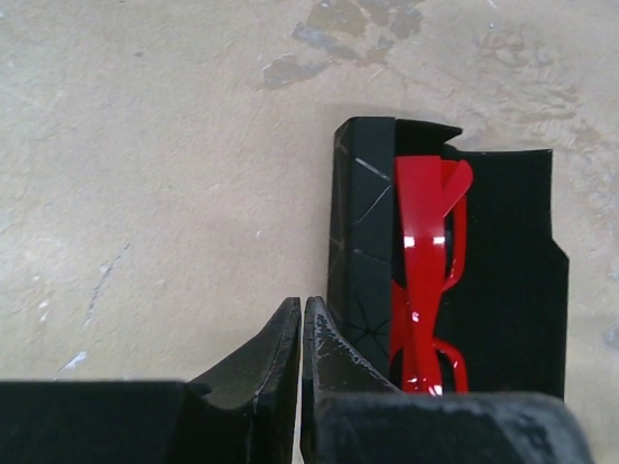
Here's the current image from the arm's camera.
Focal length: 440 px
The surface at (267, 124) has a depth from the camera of 199 mm.
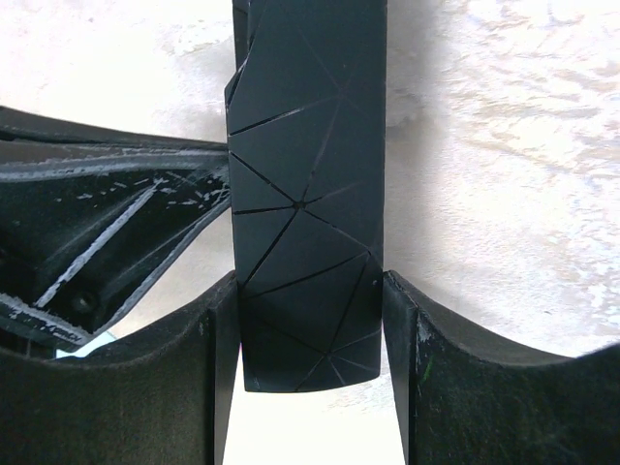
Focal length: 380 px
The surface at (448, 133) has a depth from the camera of 155 mm.
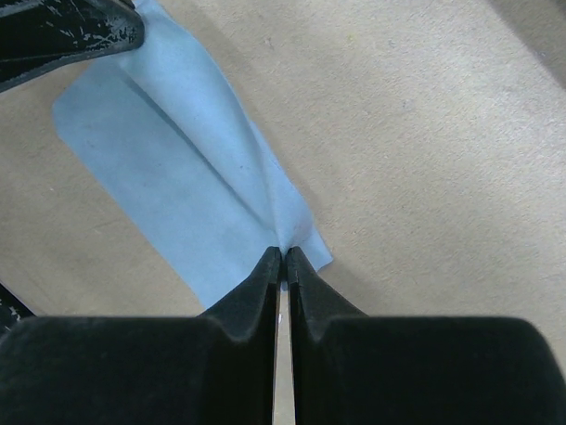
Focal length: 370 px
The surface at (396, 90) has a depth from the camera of 151 mm.
